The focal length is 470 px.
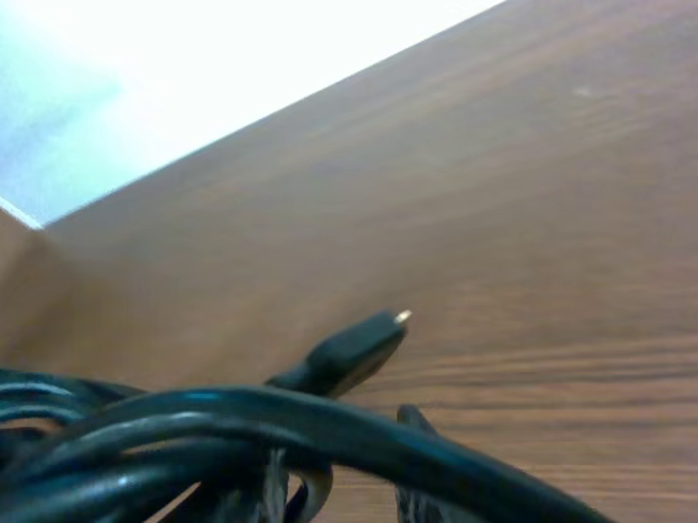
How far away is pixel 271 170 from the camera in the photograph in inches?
19.84

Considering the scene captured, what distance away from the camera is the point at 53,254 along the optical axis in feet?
2.432

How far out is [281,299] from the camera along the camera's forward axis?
0.351m

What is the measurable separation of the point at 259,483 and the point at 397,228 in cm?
27.7

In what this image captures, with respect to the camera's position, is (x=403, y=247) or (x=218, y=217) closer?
(x=403, y=247)

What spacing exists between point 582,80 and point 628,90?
0.125 feet

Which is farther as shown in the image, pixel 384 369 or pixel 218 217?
pixel 218 217

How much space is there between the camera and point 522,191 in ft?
0.952

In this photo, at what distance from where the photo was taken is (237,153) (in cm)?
59.2

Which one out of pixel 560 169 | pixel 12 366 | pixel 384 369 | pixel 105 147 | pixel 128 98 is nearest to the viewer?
pixel 384 369

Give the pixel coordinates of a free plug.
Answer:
(358,349)

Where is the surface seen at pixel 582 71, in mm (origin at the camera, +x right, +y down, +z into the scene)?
(166, -135, 333)

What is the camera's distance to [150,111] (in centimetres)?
62.2

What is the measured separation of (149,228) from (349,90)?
0.301m

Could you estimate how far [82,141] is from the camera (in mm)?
683

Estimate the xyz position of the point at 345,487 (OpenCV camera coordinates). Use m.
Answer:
(-0.002, 0.110, 0.229)

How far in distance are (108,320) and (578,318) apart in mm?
446

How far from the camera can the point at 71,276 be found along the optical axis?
630mm
